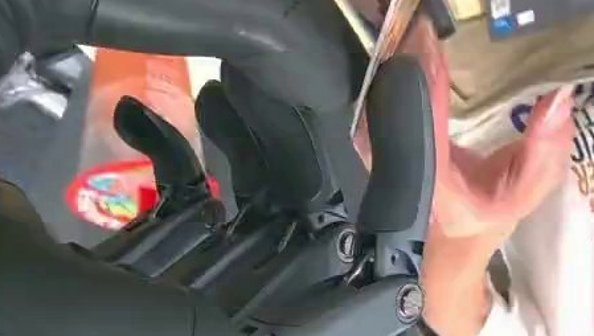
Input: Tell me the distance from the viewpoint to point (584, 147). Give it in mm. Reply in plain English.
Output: Approximately 759 mm.
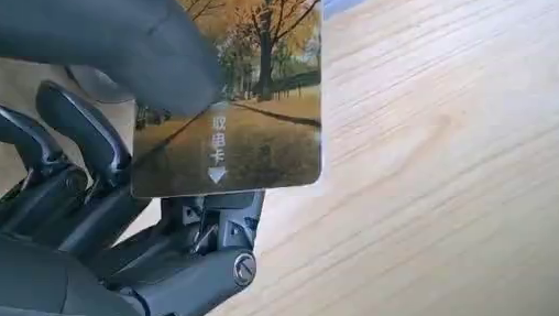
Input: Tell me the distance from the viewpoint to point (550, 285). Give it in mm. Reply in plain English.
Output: Approximately 340 mm.
